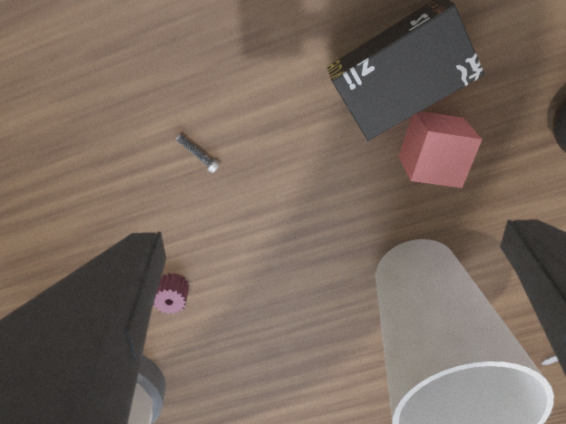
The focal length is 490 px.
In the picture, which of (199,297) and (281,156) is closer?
(281,156)

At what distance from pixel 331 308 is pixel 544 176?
0.537 feet

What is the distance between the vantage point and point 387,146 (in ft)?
0.934

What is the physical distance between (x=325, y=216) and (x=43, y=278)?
19.4 centimetres

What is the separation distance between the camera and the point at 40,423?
2.12 inches

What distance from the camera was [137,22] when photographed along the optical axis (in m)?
0.244

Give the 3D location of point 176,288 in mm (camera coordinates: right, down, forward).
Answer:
(-69, 50, 320)

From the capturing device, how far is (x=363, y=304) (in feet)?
1.156

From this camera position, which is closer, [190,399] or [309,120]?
[309,120]

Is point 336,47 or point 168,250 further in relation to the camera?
point 168,250

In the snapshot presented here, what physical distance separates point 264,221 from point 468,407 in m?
0.162

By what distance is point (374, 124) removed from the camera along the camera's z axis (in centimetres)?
25.1

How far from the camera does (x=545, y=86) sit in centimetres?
26.7

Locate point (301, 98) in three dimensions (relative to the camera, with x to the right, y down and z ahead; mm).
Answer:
(10, -62, 268)

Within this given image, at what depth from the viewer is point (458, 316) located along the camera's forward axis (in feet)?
0.826

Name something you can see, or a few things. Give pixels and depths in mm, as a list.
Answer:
- bolt (199, 153): 278 mm
- box (406, 68): 236 mm
- block (439, 149): 254 mm
- cup (447, 340): 239 mm
- gear (171, 293): 320 mm

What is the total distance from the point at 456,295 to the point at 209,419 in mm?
256

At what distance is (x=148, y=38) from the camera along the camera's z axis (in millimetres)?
248
